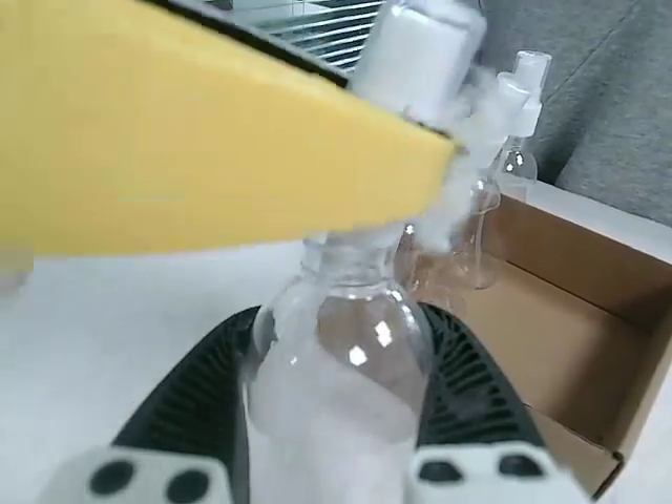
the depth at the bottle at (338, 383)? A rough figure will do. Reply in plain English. Somewhere near 4 in.
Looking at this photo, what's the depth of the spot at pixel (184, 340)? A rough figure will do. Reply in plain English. 11 in from the camera.
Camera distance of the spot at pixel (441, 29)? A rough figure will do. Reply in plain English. Looks like 3 in.
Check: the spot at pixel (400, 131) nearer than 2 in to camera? no
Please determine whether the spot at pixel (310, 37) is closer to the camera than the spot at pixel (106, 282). no
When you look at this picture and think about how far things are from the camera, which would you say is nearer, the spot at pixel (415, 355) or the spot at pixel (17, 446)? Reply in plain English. The spot at pixel (415, 355), I think.
